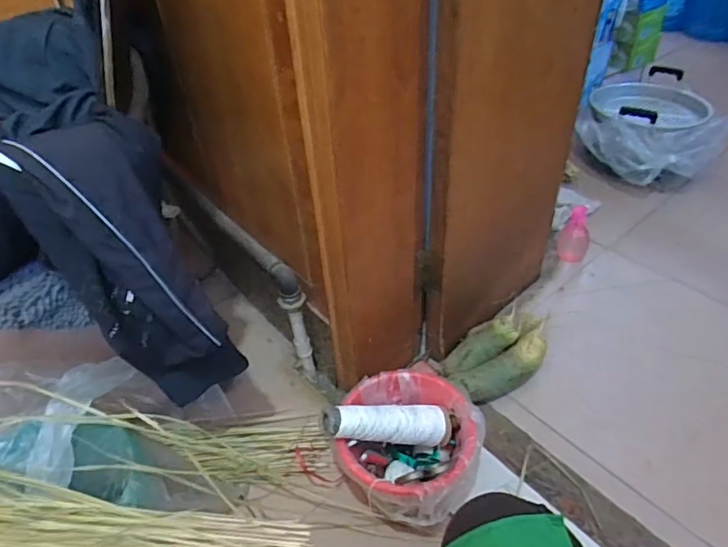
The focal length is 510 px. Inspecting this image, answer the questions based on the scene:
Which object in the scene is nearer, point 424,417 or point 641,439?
point 424,417

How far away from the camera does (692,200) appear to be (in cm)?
165.8

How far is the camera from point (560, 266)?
139.3cm

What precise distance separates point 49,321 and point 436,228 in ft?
2.120

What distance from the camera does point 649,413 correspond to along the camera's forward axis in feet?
3.348

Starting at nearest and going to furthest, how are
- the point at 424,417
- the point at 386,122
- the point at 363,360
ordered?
1. the point at 386,122
2. the point at 424,417
3. the point at 363,360

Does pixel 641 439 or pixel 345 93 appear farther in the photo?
pixel 641 439

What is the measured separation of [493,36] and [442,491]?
2.241 feet

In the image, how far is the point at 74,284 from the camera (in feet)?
2.225

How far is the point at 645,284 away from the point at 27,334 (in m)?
1.645

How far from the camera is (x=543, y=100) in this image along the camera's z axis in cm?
93.2

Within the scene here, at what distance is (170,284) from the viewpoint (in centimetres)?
71.6

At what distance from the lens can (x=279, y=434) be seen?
1.010 meters

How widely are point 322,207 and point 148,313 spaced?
295mm

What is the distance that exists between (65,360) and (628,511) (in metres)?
1.434

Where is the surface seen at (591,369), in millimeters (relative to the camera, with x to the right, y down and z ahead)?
(499, 210, 1119)

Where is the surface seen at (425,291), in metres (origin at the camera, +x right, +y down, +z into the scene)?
(0.126, 0.037, 1.051)

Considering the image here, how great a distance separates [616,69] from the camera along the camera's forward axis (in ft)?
7.129

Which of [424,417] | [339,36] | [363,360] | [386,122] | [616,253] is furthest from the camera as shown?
[616,253]

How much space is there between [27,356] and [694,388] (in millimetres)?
1597

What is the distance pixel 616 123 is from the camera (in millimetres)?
1546

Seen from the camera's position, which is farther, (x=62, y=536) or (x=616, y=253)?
(x=616, y=253)

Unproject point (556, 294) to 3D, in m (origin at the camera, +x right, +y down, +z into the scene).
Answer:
(0.480, 0.053, 1.272)
